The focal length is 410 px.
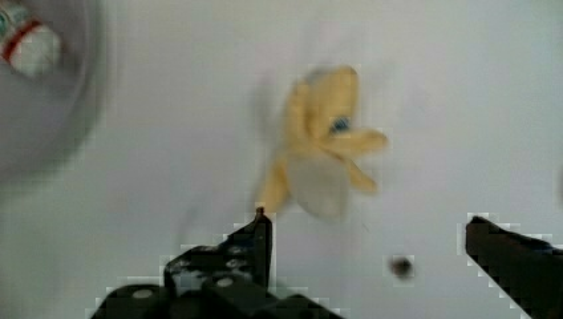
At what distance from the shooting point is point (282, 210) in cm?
31.4

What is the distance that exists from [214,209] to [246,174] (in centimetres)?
3.6

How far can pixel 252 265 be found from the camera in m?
0.12

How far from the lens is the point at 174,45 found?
13.33 inches

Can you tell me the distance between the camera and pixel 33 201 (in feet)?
1.09

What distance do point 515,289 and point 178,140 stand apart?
10.19 inches

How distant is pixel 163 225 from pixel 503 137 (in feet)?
0.87

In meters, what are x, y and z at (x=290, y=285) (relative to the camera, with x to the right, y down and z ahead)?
(0.002, 0.097, 0.306)

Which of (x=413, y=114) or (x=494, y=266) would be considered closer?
(x=494, y=266)

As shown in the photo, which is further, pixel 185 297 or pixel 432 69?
pixel 432 69

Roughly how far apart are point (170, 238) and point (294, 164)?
11.2 centimetres

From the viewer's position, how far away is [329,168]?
1.003 feet

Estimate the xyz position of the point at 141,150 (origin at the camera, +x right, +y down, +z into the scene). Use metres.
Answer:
(-0.118, -0.004, 0.330)

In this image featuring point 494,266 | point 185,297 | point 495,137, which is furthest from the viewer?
point 495,137

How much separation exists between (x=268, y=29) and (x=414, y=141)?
14.6cm

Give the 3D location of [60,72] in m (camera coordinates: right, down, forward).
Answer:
(-0.188, -0.069, 0.340)

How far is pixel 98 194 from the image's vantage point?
1.078 feet

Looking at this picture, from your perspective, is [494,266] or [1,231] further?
[1,231]

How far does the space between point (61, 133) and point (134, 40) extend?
97mm

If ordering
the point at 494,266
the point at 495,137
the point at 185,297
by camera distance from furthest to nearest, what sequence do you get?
1. the point at 495,137
2. the point at 494,266
3. the point at 185,297

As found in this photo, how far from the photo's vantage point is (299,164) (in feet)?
1.01

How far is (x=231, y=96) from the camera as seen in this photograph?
329 millimetres

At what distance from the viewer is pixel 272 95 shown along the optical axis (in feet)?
1.07
